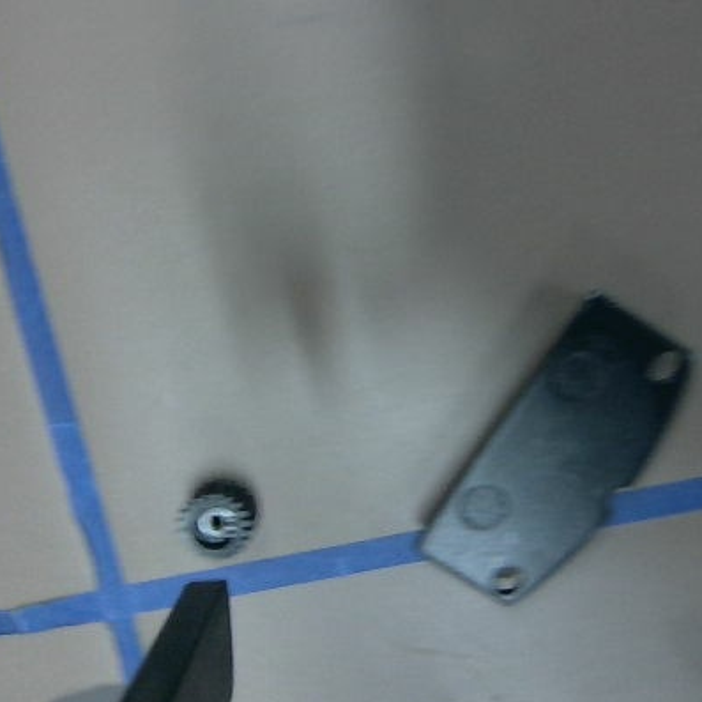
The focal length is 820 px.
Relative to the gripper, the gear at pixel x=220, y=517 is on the left.
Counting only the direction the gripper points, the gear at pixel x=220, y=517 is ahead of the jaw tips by 8.7 centimetres.
